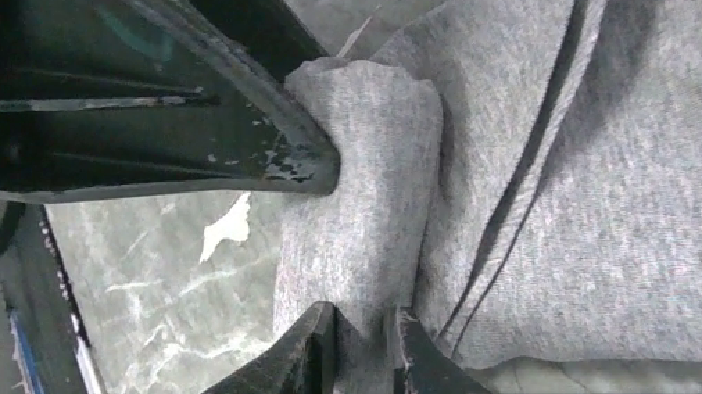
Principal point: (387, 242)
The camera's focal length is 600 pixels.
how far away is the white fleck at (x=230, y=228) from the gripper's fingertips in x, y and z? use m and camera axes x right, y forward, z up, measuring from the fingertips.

-0.052, 0.076, 0.024

